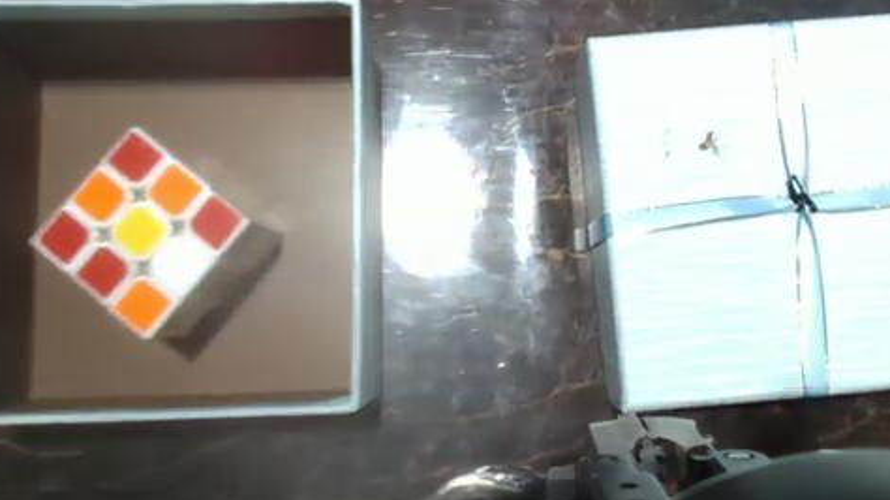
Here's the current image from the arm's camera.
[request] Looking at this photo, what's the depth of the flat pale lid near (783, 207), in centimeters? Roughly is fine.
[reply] 34 centimeters
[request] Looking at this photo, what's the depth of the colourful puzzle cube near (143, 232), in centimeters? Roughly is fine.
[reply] 30 centimeters
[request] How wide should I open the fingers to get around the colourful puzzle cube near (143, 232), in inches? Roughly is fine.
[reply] 3 inches
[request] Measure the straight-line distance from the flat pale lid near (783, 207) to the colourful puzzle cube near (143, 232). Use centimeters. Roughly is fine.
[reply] 24 centimeters
